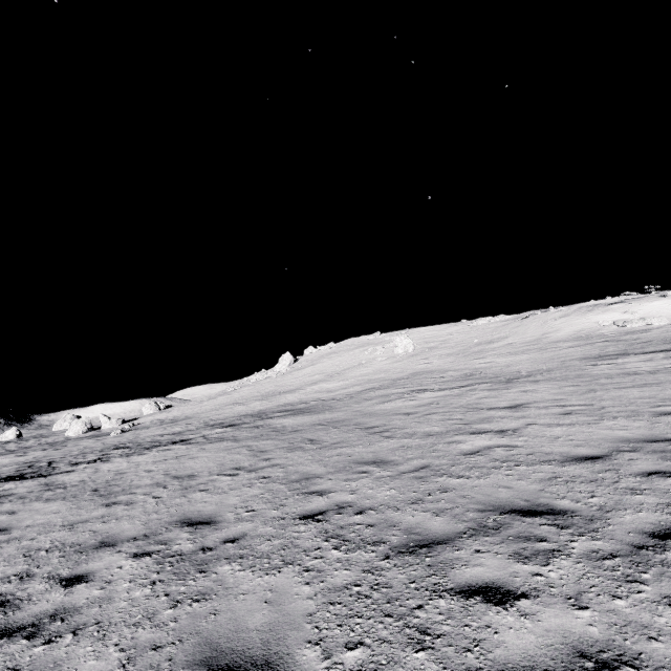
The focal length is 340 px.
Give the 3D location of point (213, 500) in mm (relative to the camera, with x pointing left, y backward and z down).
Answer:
(2773, -7617, 3749)

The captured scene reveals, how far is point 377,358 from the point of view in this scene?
4300 cm

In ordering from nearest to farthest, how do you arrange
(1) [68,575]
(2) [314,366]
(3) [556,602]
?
(3) [556,602] → (1) [68,575] → (2) [314,366]

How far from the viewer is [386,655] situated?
2.87 metres

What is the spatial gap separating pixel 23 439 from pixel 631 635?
66.8 m

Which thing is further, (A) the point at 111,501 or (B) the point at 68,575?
(A) the point at 111,501

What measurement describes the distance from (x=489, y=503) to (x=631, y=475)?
2.42 metres

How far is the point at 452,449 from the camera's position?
333 inches

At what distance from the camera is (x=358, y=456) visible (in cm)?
920

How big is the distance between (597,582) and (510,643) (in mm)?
1238

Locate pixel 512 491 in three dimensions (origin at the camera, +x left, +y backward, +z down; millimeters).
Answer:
(-2945, -5594, 2596)

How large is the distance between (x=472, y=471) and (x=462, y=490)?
0.96 meters

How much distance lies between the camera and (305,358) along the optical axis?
202 feet

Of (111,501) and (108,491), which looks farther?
(108,491)

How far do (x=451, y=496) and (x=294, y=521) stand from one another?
9.03 ft

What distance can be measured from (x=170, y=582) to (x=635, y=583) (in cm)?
538

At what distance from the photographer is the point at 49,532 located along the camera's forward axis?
7336 mm

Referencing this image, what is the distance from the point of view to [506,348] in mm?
30703

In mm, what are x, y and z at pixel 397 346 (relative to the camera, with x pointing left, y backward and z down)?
(-8071, -43406, 1424)

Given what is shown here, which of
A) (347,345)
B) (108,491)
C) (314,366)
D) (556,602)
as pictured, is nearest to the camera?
(556,602)

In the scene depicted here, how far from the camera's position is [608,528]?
4.14m

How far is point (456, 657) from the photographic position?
2.74 m

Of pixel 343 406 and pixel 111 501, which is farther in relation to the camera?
pixel 343 406
